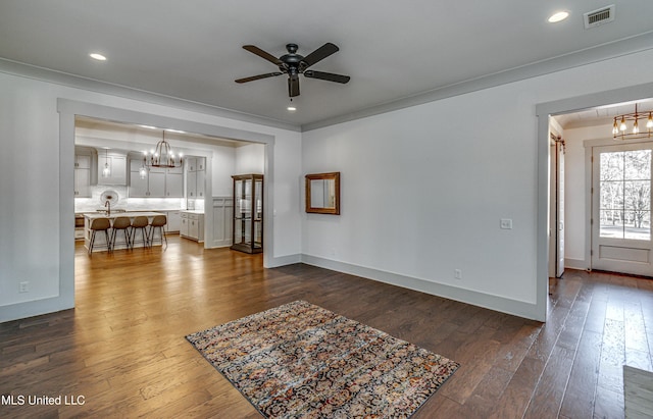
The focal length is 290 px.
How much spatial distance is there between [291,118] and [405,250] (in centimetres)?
328

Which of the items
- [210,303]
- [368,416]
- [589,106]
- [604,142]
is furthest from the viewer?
[604,142]

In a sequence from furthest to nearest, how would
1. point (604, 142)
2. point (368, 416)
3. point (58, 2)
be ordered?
point (604, 142) > point (58, 2) > point (368, 416)

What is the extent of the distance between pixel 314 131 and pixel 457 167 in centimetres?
306

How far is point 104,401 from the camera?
206cm

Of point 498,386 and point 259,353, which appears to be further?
point 259,353

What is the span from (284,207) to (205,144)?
3.59 m

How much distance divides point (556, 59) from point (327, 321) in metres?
3.84

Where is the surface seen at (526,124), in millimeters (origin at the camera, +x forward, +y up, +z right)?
(3465, 999, 2364)

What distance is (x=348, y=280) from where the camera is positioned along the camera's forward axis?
504cm

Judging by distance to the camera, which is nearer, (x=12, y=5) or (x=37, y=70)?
(x=12, y=5)

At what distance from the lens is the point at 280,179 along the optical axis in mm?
6105

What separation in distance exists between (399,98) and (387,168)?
43.1 inches

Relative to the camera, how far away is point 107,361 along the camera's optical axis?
8.43 ft

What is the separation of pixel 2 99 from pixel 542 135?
6.14 metres

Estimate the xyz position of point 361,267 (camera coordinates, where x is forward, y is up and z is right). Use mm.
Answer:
(5262, -1042, 630)

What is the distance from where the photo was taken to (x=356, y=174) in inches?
209

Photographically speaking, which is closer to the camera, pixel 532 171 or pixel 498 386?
pixel 498 386

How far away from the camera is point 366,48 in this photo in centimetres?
299

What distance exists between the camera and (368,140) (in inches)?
201

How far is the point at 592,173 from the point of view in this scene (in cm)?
550

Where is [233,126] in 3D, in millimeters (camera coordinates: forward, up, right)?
(5270, 1482, -1674)

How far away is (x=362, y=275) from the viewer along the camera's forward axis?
523cm
